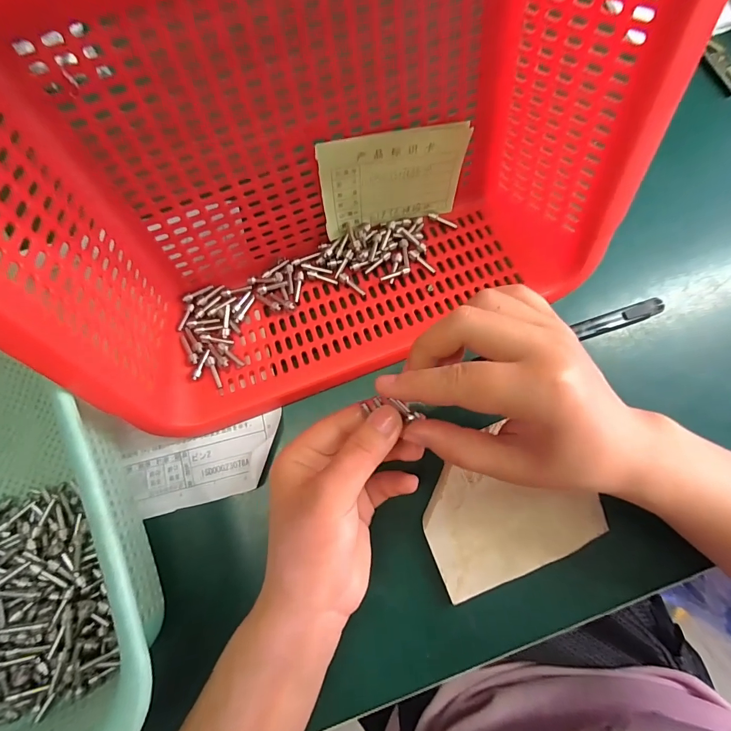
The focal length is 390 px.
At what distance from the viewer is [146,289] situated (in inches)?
9.69

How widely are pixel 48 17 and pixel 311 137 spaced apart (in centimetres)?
11.9

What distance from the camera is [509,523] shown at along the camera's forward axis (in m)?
0.246

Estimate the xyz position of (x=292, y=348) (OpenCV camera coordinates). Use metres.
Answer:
(-0.050, -0.012, 0.268)

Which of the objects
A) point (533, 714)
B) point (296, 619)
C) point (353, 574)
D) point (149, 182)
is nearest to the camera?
point (296, 619)

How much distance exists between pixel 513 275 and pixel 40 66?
0.272 meters

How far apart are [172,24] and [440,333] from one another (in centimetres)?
18.1

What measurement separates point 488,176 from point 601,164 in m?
0.090

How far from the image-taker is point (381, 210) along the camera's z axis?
279mm

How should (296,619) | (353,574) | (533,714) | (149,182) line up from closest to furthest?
1. (296,619)
2. (353,574)
3. (149,182)
4. (533,714)

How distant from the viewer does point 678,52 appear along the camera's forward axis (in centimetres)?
15.5

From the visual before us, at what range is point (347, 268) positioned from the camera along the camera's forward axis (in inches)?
11.02

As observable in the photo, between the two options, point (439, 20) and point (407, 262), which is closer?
point (439, 20)

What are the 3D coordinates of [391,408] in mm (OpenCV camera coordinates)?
(13, 22, 204)

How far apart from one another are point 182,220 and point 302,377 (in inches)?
4.79

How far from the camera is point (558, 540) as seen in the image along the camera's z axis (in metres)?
0.243

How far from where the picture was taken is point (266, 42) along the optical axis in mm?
186

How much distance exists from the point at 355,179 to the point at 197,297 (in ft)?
0.446

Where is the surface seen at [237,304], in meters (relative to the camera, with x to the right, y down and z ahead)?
(-0.090, -0.043, 0.276)

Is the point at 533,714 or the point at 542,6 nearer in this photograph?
the point at 542,6

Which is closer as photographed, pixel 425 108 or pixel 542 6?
pixel 542 6

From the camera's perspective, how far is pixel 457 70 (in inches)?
8.77

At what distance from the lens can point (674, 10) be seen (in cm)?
14.9
